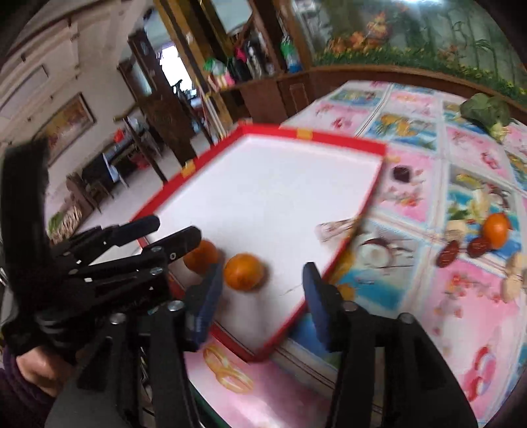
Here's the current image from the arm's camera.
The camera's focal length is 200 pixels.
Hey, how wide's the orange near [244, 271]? 3.1 centimeters
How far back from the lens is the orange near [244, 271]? 15.0 centimeters
